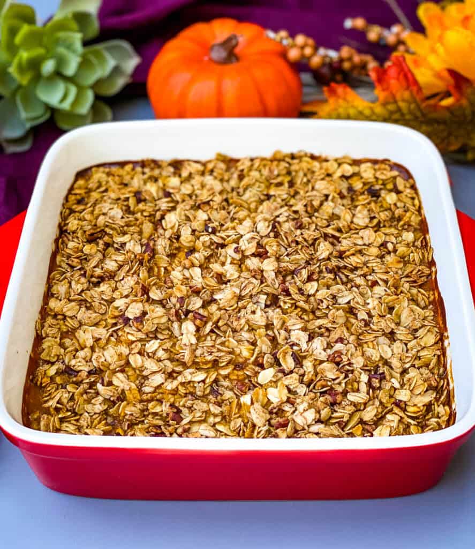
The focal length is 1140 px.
Prompt: What depth does the camera see the spot at pixel x=171, y=228 at?
Response: Around 70.4 cm

Prompt: At what distance from the camera does the orange pumpkin at x=223, y=73 appear?
Response: Around 78.0 cm

Prompt: Please report the distance between the lens and the decorative berry garland at x=346, y=54.
Response: Around 80.7 cm

Prompt: Depth estimate for the succulent leaf at x=121, y=54, please.
Response: Around 83.0 cm

Prompt: So how far away from us is the spot at pixel x=446, y=380 in this picture?
Response: Around 64.6 cm

Prompt: Estimate the camera's range to the spot at pixel x=183, y=466.
Response: Around 60.2 cm

Prompt: Length of the straight line joining the decorative berry garland at x=346, y=54 and the succulent leaf at x=121, y=54?
Response: Around 16.3 cm

